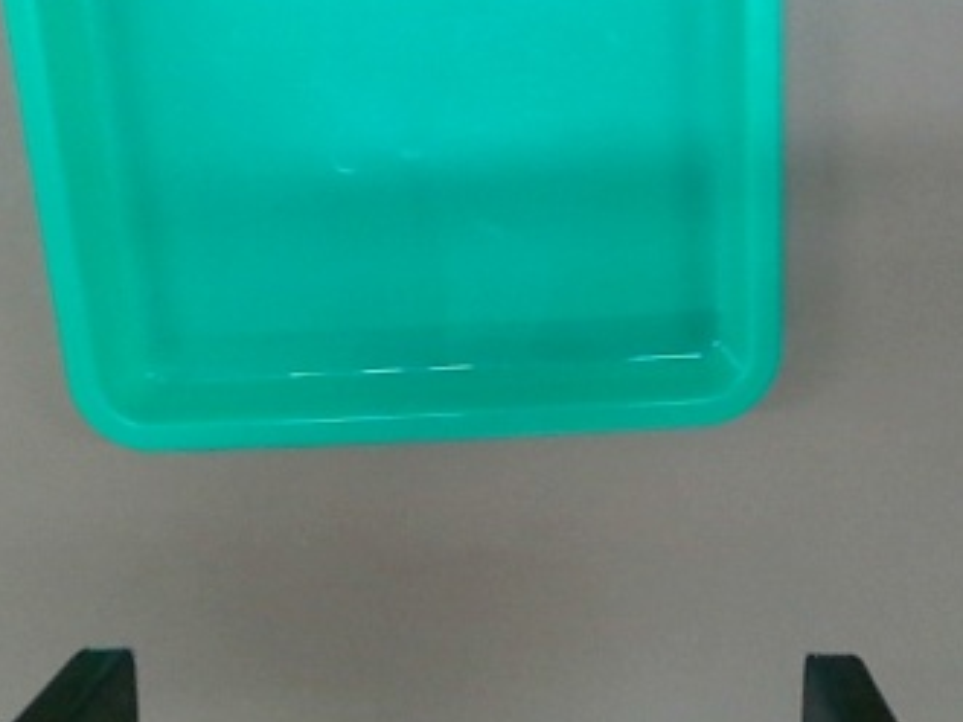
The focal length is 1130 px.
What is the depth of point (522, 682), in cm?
59.6
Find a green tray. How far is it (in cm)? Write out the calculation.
Pixel: (402, 135)
Edge pixels: (34, 163), (778, 125)
Span in the image = sqrt((778 - 34)**2 + (163 - 125)**2) = 745 px
Real span ~ 32.7 cm
Distance = focal length * real span / span in the image = 1130 * 32.7 / 745 = 49.6 cm
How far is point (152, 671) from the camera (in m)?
0.594
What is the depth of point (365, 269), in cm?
53.9
